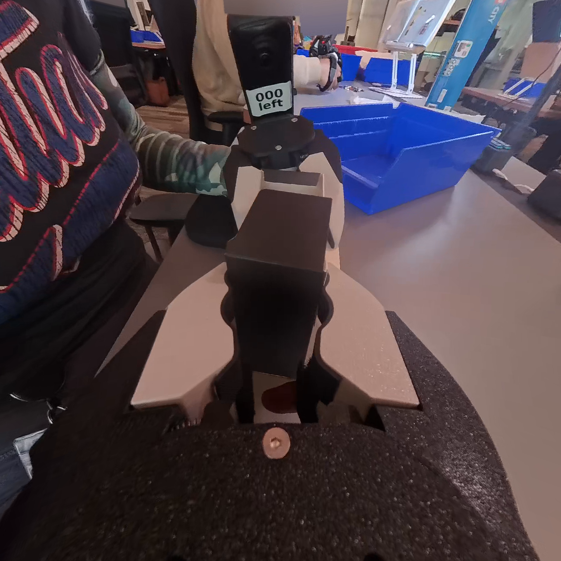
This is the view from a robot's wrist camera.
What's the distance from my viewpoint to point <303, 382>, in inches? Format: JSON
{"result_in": 7.3}
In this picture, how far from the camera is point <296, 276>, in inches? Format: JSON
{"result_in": 4.1}
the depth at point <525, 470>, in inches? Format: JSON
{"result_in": 6.3}
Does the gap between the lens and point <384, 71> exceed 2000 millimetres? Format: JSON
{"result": false}
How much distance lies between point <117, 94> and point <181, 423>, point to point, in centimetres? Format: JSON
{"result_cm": 39.3}
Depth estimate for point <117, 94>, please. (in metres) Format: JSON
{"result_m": 0.290}
